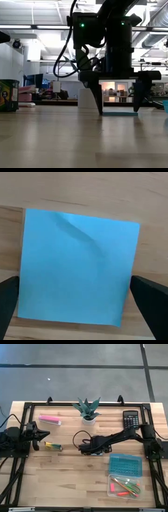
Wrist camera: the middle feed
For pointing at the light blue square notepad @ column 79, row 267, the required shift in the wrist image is up.
